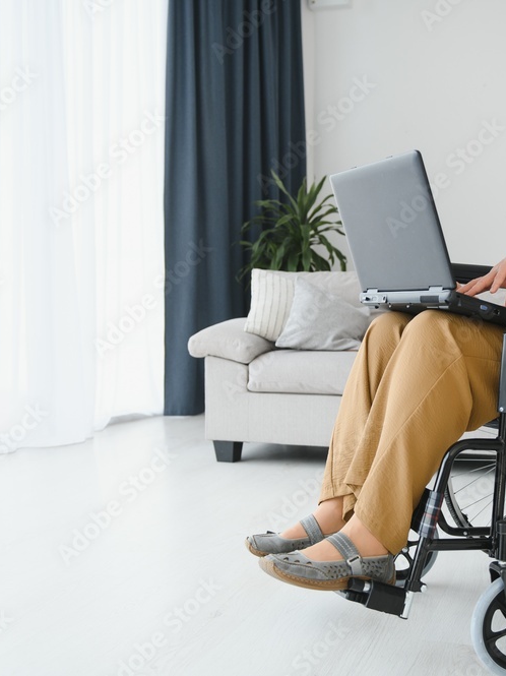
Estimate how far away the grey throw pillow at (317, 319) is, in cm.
298.6
